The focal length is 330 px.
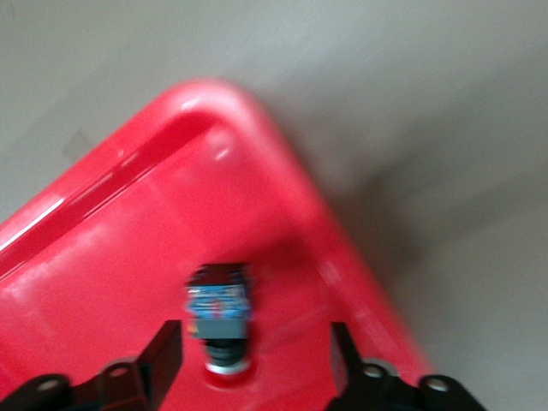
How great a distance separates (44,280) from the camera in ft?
0.795

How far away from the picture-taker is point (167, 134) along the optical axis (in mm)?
179

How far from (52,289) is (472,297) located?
0.295 m

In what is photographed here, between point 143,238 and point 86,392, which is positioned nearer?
point 86,392

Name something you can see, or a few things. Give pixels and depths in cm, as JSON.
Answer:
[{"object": "red button", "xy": [221, 321], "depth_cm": 20.8}]

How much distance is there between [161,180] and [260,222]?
0.222 feet

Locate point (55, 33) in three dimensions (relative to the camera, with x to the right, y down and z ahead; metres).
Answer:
(-0.127, -0.101, 0.189)

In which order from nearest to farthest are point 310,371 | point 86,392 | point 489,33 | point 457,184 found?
point 86,392 → point 489,33 → point 457,184 → point 310,371

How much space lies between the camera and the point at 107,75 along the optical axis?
0.193m

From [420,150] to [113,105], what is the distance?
18.3cm

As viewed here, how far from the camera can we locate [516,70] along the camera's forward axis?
0.170 metres

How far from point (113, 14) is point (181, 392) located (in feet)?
0.879

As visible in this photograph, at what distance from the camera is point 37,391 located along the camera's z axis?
0.320 feet

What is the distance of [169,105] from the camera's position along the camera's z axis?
163 millimetres

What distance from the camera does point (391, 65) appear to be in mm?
176

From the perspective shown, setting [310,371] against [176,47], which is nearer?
[176,47]

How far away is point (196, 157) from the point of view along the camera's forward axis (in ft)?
0.658

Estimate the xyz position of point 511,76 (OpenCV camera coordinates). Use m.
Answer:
(0.122, -0.069, 0.171)
